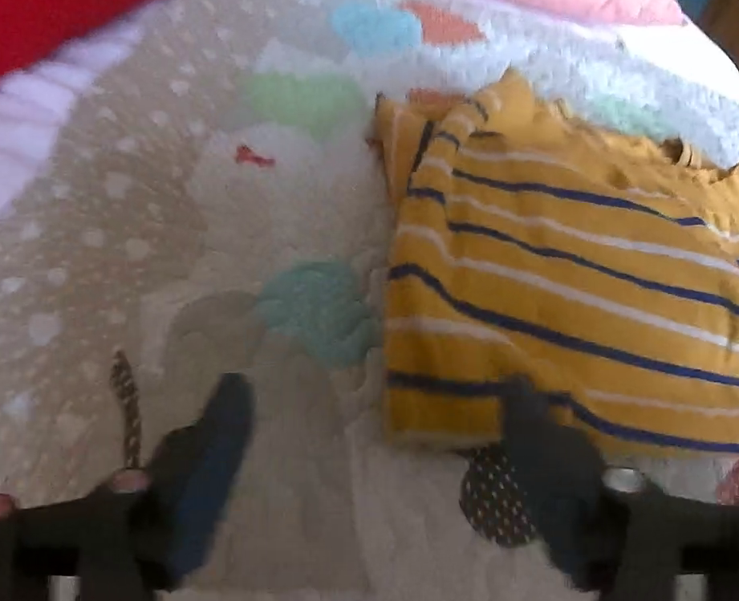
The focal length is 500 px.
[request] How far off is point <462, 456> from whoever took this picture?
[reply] About 0.191 meters.
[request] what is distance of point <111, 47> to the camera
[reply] About 0.312 meters.
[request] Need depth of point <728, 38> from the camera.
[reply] About 2.075 meters.
